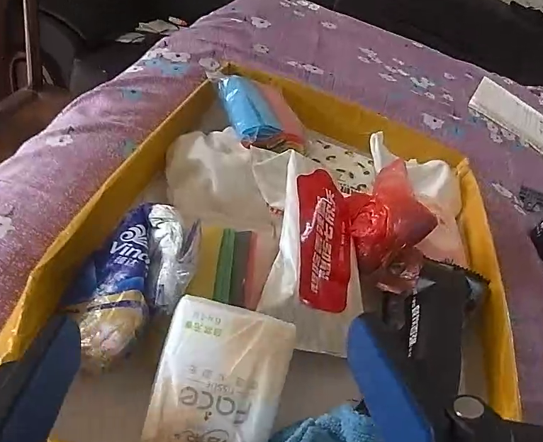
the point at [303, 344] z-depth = 19.4 centimeters
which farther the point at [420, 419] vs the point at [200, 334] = The point at [200, 334]
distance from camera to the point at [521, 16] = 144.5 centimeters
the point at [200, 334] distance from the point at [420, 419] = 10.4 centimeters
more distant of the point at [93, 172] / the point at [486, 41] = The point at [486, 41]
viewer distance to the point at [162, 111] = 33.1 centimeters
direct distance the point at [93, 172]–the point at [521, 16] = 184.4 centimeters
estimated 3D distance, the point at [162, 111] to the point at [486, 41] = 158.2 centimeters
